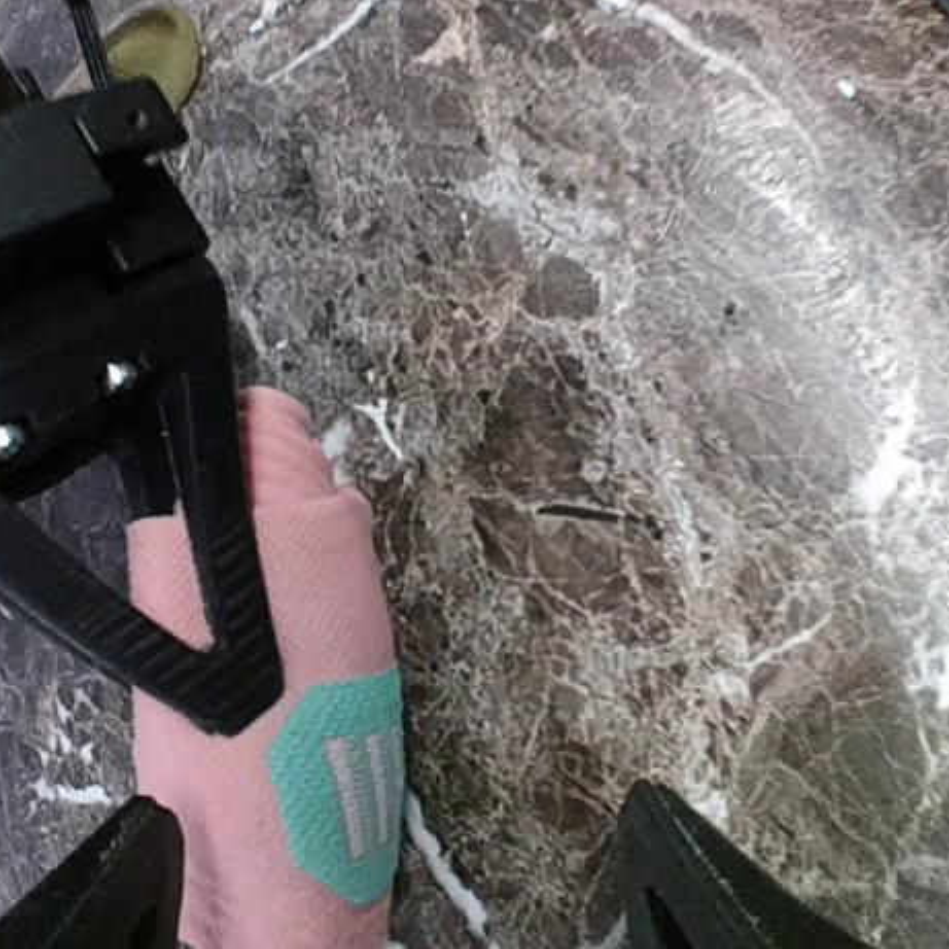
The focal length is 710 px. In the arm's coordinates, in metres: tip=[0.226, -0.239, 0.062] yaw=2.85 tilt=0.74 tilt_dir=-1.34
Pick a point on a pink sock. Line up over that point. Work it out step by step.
Pink sock: pixel (287, 805)
Spot straight below the gripper: (505, 759)
Offset right in the image ≈ -0.027 m
Offset up in the image ≈ -0.002 m
Image right, in the arm's axes = (cos(yaw), sin(yaw)) = (cos(2.85), sin(2.85)) = (-0.958, 0.287)
Image up, in the arm's axes = (-sin(yaw), cos(yaw)) = (-0.287, -0.958)
Move = offset right · image right + offset up · image up = -0.027 · (-0.958, 0.287) + (-0.002) · (-0.287, -0.958) = (0.026, -0.006) m
New position = tip + move = (0.226, -0.239) + (0.026, -0.006) = (0.252, -0.245) m
Length of the move = √(0.026² + (-0.006)²) = 0.027 m
Lined up before the move (within 0.02 m)? 0.027 ≥ 0.02, so no
